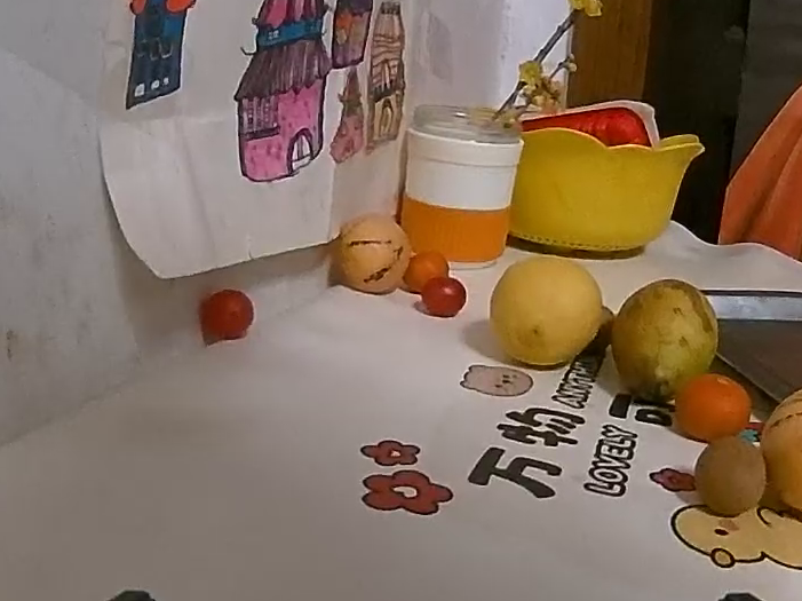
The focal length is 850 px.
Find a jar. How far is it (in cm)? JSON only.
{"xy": [457, 156], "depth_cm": 57.1}
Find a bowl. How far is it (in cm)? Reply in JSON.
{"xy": [584, 197], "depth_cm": 64.3}
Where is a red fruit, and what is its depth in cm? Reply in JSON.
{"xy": [228, 310], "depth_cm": 40.3}
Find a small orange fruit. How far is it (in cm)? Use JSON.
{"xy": [711, 403], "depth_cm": 35.4}
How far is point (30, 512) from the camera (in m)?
0.246
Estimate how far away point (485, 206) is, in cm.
59.4
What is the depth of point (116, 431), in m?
0.308
